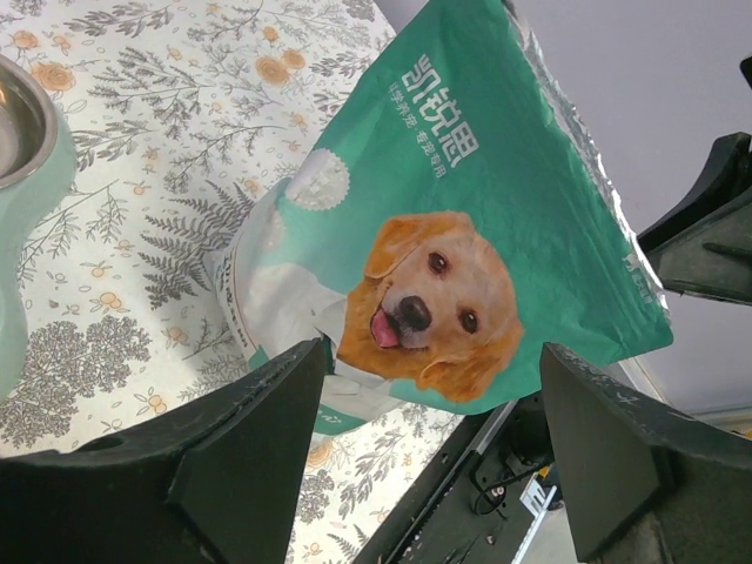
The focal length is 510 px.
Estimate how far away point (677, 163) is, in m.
0.68
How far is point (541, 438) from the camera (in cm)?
60.8
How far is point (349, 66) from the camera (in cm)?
68.4
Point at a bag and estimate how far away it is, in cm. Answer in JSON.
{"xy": [440, 252], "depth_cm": 28.8}
